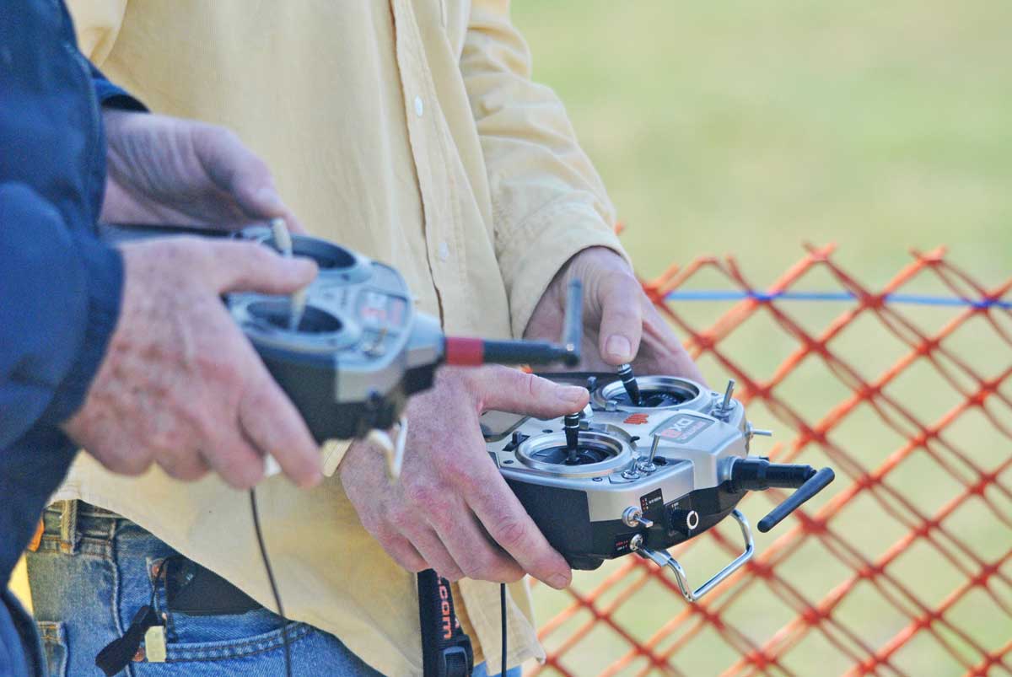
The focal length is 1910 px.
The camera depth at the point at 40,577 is 1.009 metres.
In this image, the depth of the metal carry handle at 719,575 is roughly 0.973 metres.
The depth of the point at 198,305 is 0.711 metres.
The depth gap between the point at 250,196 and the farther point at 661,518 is 0.128 metres.
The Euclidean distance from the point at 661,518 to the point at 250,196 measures 0.277 metres.
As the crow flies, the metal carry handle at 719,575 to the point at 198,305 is 0.369 metres.
